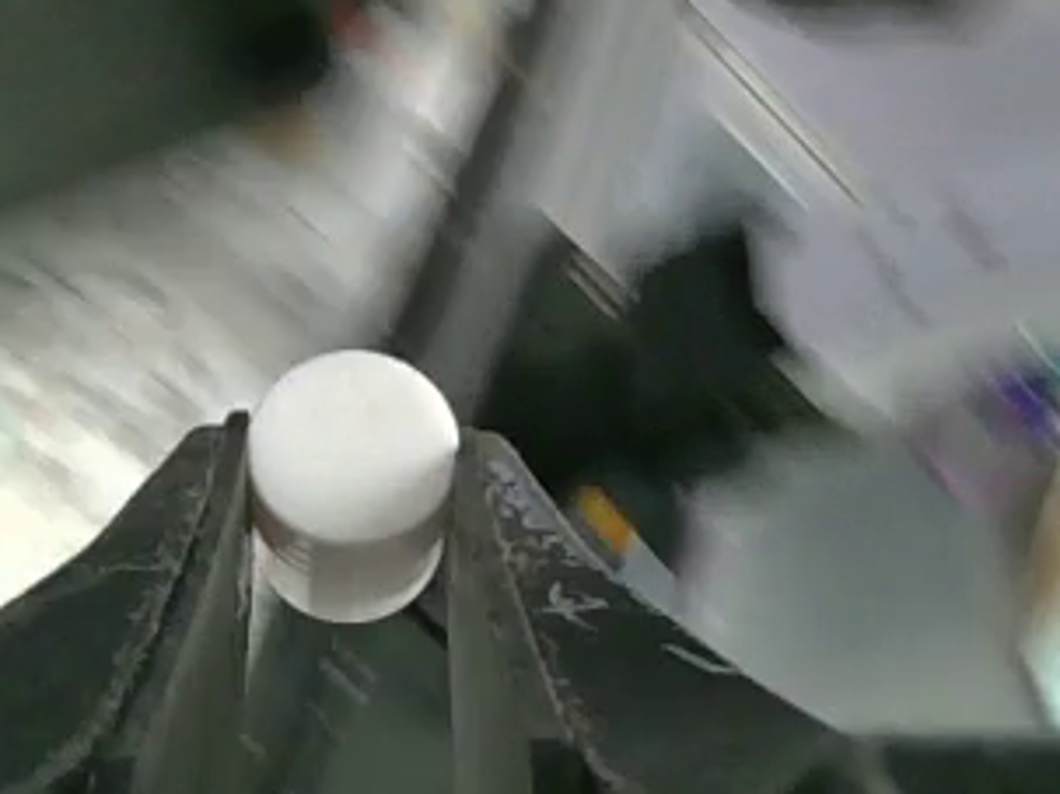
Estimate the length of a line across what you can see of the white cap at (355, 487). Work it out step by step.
Real span ≈ 2.5 cm
Edges: (355, 351), (355, 620)
Apparent span = 620 − 351 = 269 px
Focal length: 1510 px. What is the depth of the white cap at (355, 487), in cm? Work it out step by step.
Depth = focal length × real span / apparent span = 1510 × 2.5 / 269 = 14.0 cm
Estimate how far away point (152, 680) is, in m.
0.085
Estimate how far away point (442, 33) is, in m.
0.678
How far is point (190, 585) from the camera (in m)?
0.102
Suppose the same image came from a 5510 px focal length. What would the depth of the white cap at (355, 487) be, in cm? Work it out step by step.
Depth = focal length × real span / apparent span = 5510 × 2.5 / 269 = 51.2 cm
